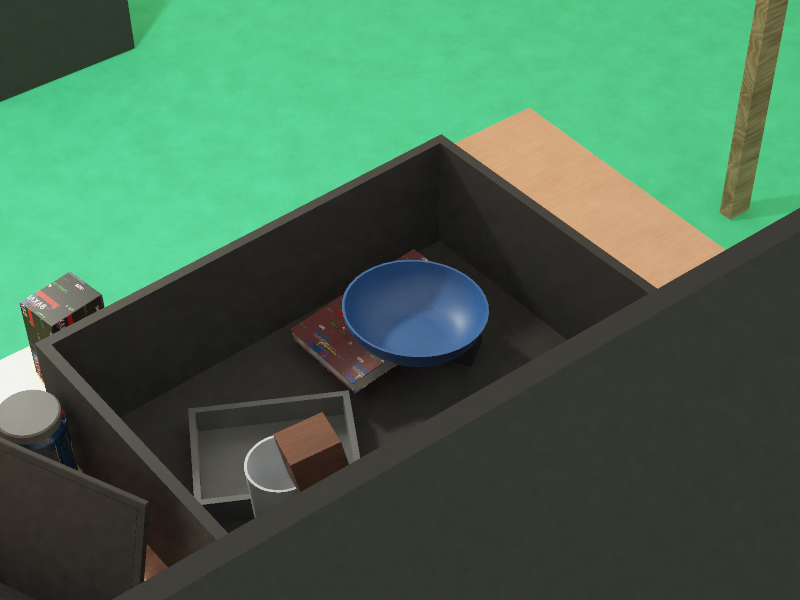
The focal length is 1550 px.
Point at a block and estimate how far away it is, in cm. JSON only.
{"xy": [310, 451], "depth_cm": 160.3}
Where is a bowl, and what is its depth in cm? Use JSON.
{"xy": [415, 312], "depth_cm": 191.6}
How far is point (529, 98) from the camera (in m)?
3.528
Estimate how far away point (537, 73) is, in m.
3.599
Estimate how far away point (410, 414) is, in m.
1.883
